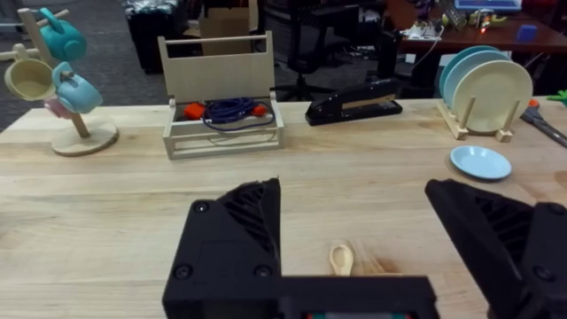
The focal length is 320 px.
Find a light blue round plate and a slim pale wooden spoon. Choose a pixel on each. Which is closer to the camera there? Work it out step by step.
Light blue round plate: at (481, 162), depth ~ 48.0 cm
Slim pale wooden spoon: at (341, 256), depth ~ 35.0 cm
Comparison: 35.0 < 48.0
Answer: slim pale wooden spoon
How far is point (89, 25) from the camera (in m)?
3.558
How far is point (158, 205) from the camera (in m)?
0.423
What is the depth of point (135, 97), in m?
2.256
